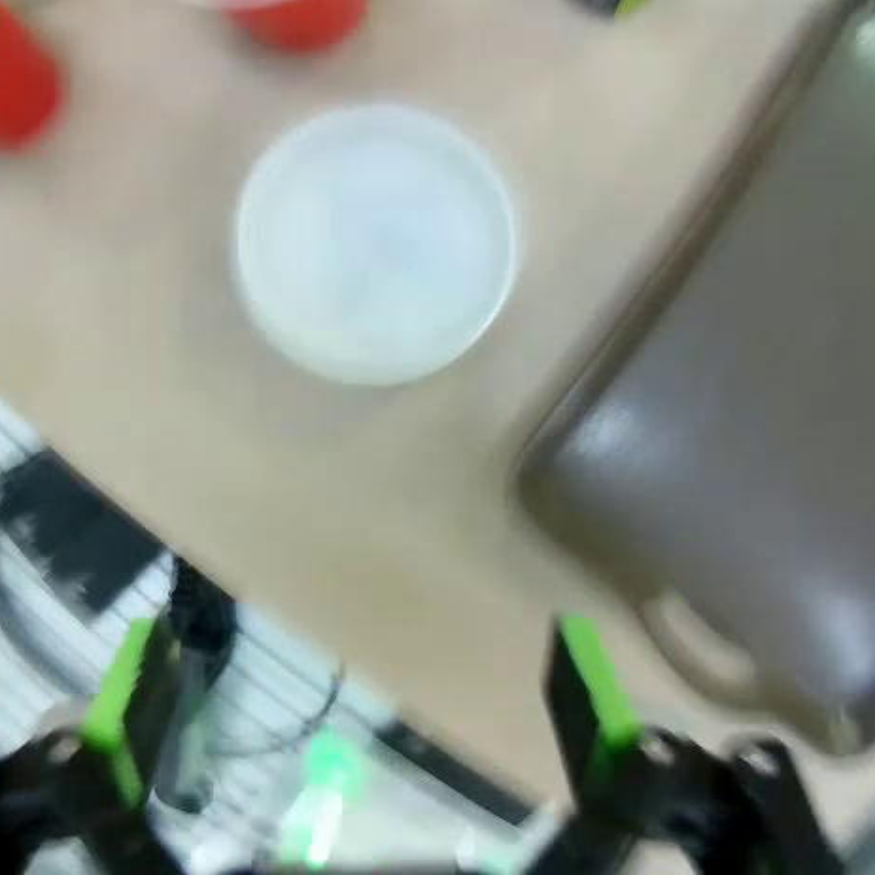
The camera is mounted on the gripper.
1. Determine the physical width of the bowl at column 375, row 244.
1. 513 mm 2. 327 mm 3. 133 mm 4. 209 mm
3. 133 mm
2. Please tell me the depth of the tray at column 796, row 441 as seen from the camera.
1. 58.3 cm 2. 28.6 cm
2. 28.6 cm
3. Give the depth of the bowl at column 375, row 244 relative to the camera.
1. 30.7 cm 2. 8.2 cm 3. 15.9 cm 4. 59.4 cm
1. 30.7 cm
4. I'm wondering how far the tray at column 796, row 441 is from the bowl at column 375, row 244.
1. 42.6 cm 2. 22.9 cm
2. 22.9 cm
